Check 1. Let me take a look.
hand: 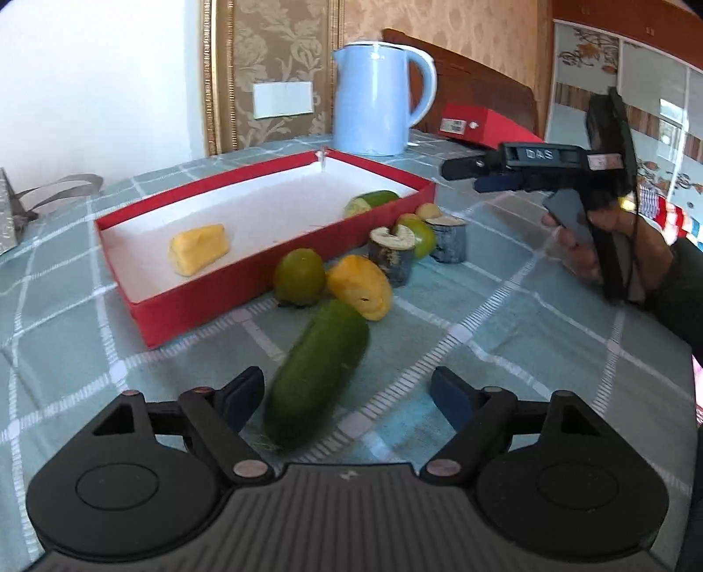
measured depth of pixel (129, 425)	3 in
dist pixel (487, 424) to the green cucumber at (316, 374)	3 in
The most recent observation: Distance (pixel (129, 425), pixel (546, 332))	10 in
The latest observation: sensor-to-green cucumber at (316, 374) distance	5 in
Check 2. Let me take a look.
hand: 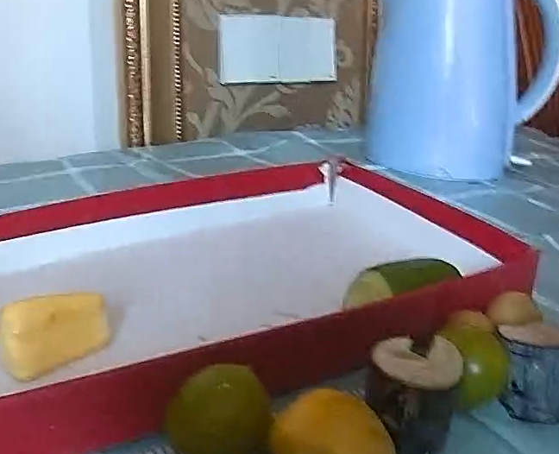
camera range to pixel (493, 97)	24 in
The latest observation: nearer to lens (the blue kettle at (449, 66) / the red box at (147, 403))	the red box
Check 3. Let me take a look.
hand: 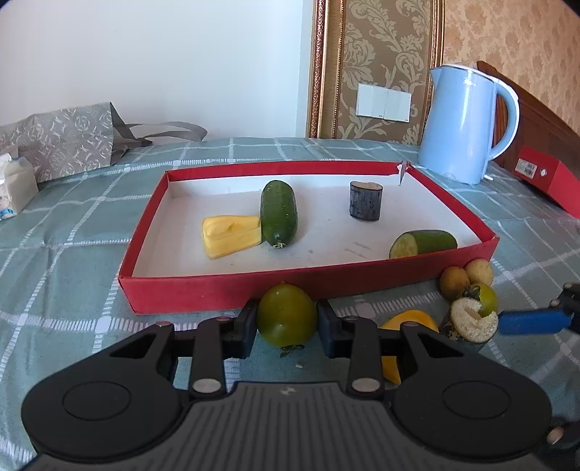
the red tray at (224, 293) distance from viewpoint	6 in
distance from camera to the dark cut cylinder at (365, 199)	11 in
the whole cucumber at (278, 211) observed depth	9 in
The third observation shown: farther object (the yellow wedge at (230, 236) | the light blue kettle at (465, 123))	the light blue kettle
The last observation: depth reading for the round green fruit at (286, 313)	5 in
